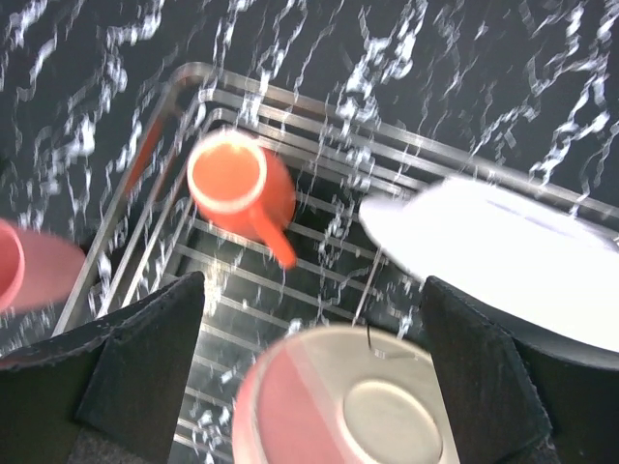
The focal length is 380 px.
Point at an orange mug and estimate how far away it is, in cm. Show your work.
Pixel: (242, 188)
Endpoints: (228, 231), (276, 156)
Size in the image = sqrt((276 - 228)^2 + (231 - 156)^2) = 89 px
Actual size ≈ 6.9 cm
Distance = focal length * actual size / size in the image = 380 * 6.9 / 89 = 29.5 cm
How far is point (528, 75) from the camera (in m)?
0.408
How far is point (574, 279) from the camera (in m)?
0.194
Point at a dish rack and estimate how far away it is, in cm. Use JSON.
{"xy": [340, 159], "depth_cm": 40.2}
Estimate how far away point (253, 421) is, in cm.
22.0
